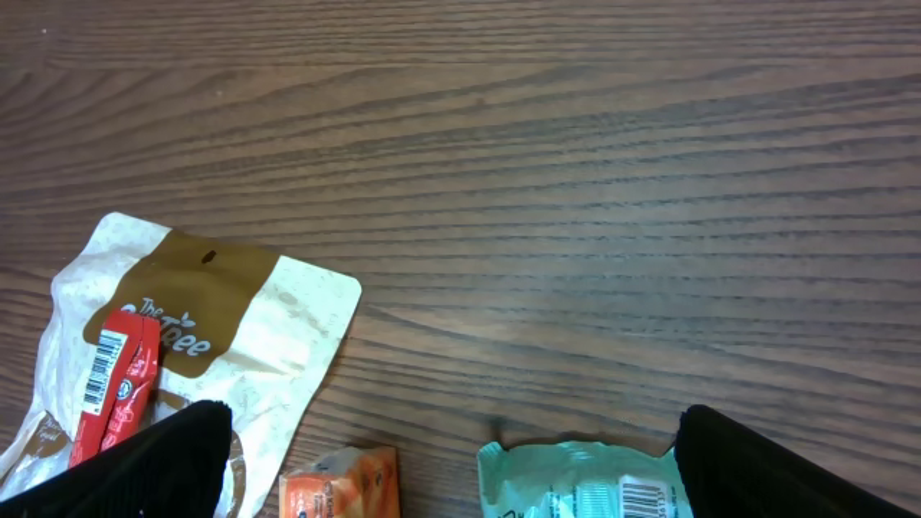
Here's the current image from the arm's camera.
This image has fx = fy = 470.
Prompt: For alignment with the snack bag located at (347, 488), how should the TCP move sideways and vertically in the tool frame?
Response: About 4 centimeters left and 6 centimeters down.

Prompt: the 3d offset from hand to the teal packet in hand frame
Response: 4 centimeters right, 7 centimeters down and 4 centimeters forward.

Prompt: What's the forward offset of the barcode located at (112, 340) from the fingertips along the tool axis?
Response: 9 centimeters.

Prompt: The barcode located at (112, 340) left of the gripper?
Response: yes

